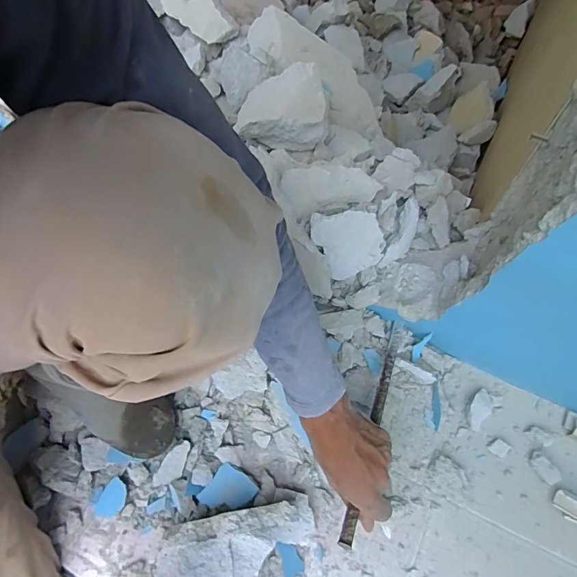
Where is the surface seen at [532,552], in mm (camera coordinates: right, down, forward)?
(318, 343, 537)

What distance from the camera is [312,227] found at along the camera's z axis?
59.1 centimetres

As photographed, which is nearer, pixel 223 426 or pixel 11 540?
pixel 11 540

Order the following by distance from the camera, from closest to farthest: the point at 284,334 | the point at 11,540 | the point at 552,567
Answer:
the point at 284,334 < the point at 11,540 < the point at 552,567

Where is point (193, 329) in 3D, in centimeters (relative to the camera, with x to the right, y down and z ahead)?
(-4.1, 1.8, 17.8)

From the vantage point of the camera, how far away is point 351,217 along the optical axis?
569 mm

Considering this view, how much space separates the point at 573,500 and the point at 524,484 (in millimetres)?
57

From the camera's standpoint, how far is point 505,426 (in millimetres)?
599

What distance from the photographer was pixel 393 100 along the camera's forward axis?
135.5cm

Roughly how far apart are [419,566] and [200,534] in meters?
0.286

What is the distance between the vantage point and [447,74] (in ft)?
4.086

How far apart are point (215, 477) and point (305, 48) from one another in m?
0.838

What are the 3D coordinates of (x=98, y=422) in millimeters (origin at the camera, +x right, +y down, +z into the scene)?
(-250, 176, 544)

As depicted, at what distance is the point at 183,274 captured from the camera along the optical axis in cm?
16.5

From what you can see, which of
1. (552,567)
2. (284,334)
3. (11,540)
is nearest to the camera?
(284,334)

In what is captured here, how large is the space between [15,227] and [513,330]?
23.67 inches

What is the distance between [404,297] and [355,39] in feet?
3.573

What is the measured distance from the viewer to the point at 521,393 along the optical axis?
0.621 meters

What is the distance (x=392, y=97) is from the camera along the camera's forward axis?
1.356 meters

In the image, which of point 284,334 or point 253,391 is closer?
point 284,334

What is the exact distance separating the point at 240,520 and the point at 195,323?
0.396 metres

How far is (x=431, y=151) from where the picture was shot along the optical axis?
1173 millimetres

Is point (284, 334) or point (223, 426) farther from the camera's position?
point (223, 426)
